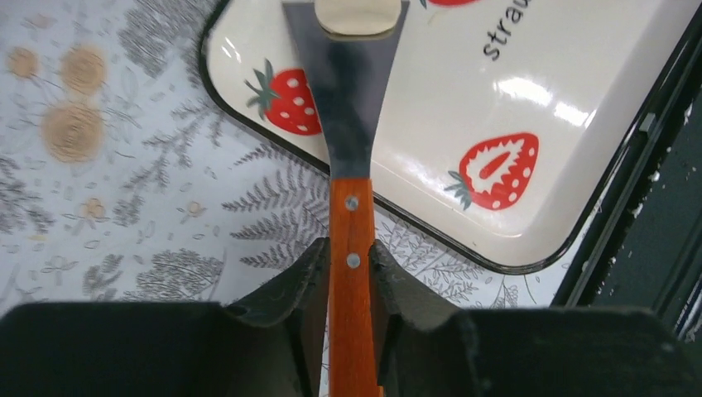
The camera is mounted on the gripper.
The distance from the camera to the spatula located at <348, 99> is 22 cm.
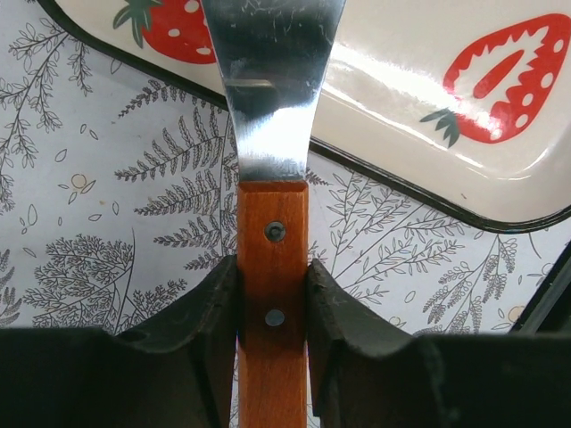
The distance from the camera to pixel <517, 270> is 20 cm.
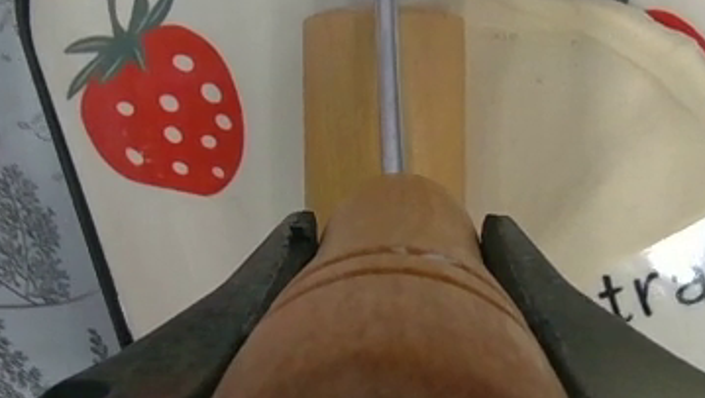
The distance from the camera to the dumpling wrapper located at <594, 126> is 22 cm.
